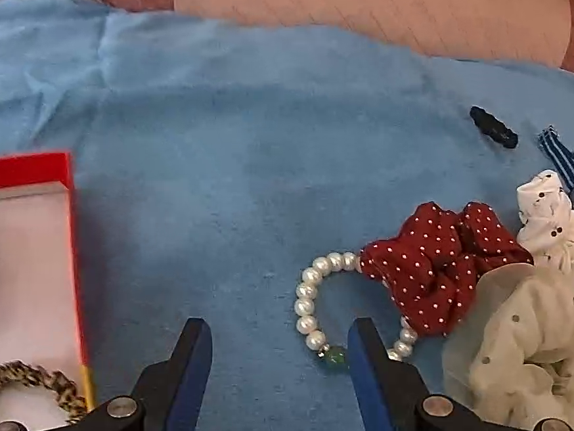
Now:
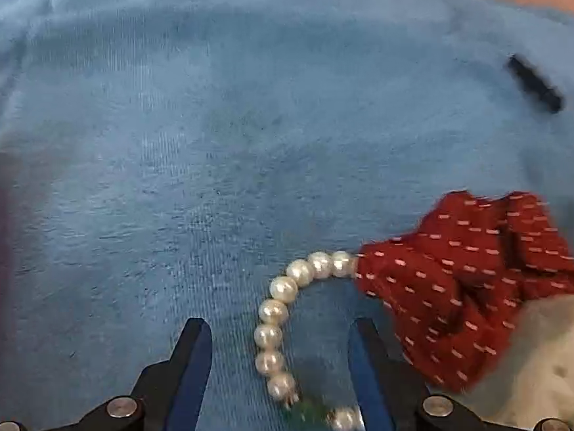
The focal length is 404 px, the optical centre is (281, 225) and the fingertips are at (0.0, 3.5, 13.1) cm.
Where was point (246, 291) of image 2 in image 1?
[286, 278]
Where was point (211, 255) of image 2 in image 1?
[258, 256]
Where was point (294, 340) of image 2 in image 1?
[322, 310]
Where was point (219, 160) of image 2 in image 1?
[258, 193]
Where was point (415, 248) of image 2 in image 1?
[400, 241]
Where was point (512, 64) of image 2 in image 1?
[472, 114]
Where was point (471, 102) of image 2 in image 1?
[440, 146]
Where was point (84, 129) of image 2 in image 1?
[152, 173]
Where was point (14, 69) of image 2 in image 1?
[84, 127]
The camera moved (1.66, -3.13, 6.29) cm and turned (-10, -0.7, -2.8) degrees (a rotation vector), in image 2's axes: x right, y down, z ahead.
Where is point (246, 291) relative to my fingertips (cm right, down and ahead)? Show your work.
In image 1: (286, 278)
Lens distortion: small
Without the rotation = (286, 278) rotated by (10, 0.7, 2.8) degrees = (290, 208)
Disparity in y = 208 - 291 = -83 px
Pixels from centre = 208 - 225 = -17 px
Depth = (focal length * move down - pixels from centre * move ahead) / disparity = (404 * (-3.13) - (-17) * 6.29) / (-83) = (-1264.52 - (-106.93)) / (-83) = -1157.59 / (-83) = 13.9 cm
Right of the camera = (x - centre x) * depth / focal length = (246 - 281) * 13.9 / 404 = -1.2 cm
Down from the camera = (y - centre y) * depth / focal length = (291 - 225) * 13.9 / 404 = 2.3 cm
Offset = (right, down, depth) - fingertips = (-1.2, 2.3, 13.9) - (0.0, 3.5, 13.1) = (-1.2, -1.2, 0.8) cm
Between the fingers? maybe
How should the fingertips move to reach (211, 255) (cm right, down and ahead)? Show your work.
In image 1: (258, 256)
Lens distortion: small
Without the rotation = (258, 256) rotated by (10, 0.7, 2.8) degrees = (263, 184)
Disparity in y = 184 - 255 = -71 px
Pixels from centre = 184 - 225 = -41 px
Depth = (focal length * move down - pixels from centre * move ahead) / disparity = (404 * (-3.13) - (-41) * 6.29) / (-71) = (-1264.52 - (-257.89)) / (-71) = -1006.63 / (-71) = 14.2 cm
Right of the camera = (x - centre x) * depth / focal length = (211 - 281) * 14.2 / 404 = -2.5 cm
Down from the camera = (y - centre y) * depth / focal length = (255 - 225) * 14.2 / 404 = 1.1 cm
Offset = (right, down, depth) - fingertips = (-2.5, 1.1, 14.2) - (0.0, 3.5, 13.1) = (-2.5, -2.4, 1.1) cm
Between the fingers? no
